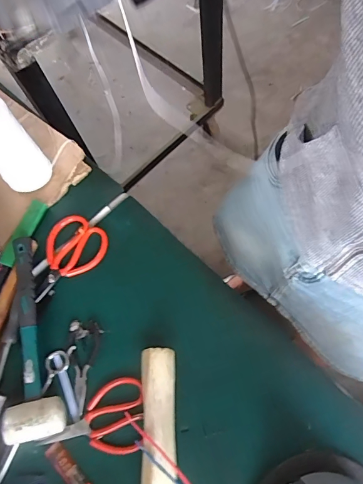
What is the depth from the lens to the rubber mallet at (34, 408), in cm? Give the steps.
Edges: (31, 241), (30, 443)
Real size across the view ≈ 29.5 cm
Apparent size = √((31 - 30)² + (443 - 241)²) = 202 px
Focal length ≈ 370 px
Distance = focal length × real size / apparent size = 370 × 29.5 / 202 = 54.0 cm
